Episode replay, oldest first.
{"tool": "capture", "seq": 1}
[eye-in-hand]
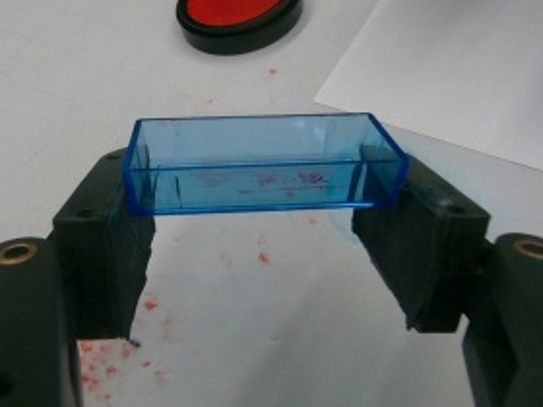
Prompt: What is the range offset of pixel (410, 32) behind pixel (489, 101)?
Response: ~27 millimetres

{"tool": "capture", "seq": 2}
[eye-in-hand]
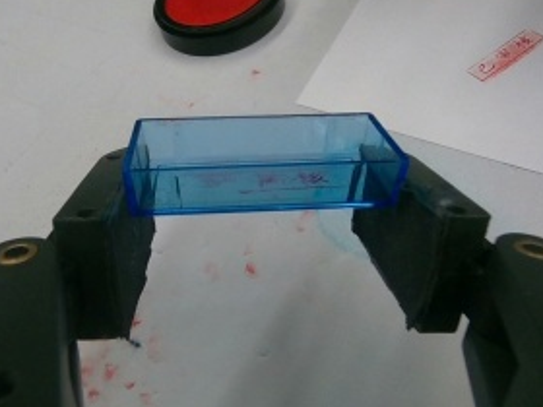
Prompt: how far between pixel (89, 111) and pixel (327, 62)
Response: ~117 millimetres

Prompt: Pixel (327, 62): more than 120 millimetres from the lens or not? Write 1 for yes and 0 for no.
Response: 1

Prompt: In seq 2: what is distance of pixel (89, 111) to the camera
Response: ~203 millimetres

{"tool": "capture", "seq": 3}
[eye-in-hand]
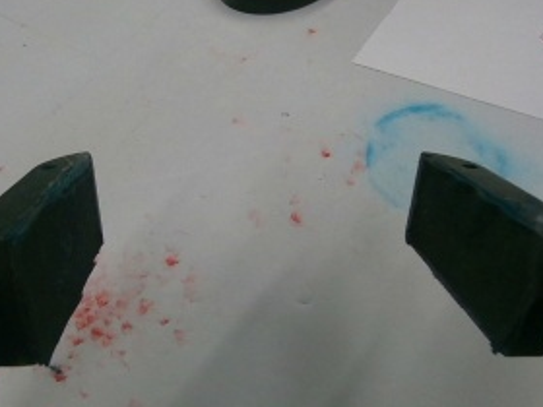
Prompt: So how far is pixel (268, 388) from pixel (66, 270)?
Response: ~68 millimetres

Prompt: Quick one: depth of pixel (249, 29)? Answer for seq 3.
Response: ~205 millimetres

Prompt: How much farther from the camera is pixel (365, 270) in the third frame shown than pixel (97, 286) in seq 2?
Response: 63 millimetres

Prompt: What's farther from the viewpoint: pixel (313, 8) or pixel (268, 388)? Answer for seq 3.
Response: pixel (313, 8)

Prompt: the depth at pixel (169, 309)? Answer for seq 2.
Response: ~147 millimetres

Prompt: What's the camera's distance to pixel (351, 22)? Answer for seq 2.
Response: ~209 millimetres

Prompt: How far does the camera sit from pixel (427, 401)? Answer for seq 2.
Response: ~125 millimetres

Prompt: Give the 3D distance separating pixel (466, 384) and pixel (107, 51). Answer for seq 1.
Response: ~235 millimetres

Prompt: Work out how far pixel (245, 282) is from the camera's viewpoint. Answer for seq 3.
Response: ~138 millimetres

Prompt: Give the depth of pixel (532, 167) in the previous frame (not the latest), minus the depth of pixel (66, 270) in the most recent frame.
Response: 75 millimetres

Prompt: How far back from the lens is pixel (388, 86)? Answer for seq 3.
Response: ~174 millimetres

